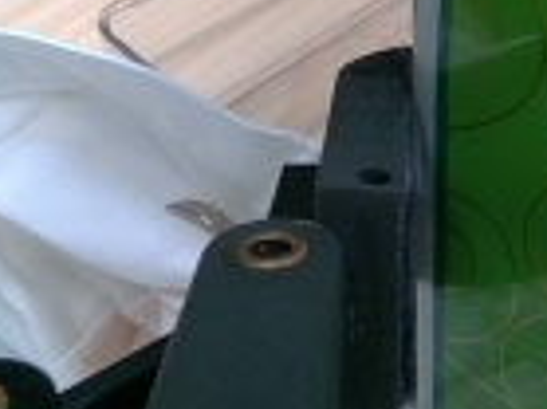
Estimate how far from the lens the spot at pixel (116, 308) is. Reply in plain English.
0.252 m from the camera.

Am I right that the spot at pixel (190, 53) is closer to the camera than the spot at pixel (5, 367), or not?
no

Estimate how far from the lens the packet at (525, 49) is. Reply in plain English.
Approximately 0.079 m.

Camera-wise, the spot at pixel (411, 344) or the spot at pixel (9, 296), which is closer? Reply in plain English.
the spot at pixel (411, 344)

How far into the scene is the spot at pixel (379, 391), counting from the camera? Reply in plain English.
Roughly 0.089 m.

Tell me the distance from the viewpoint to the spot at pixel (238, 261). Reply in plain English.
Approximately 0.077 m.

Using depth, how far is the spot at pixel (379, 391) from the spot at pixel (238, 261)? Reply in plain English.
It's about 0.023 m.

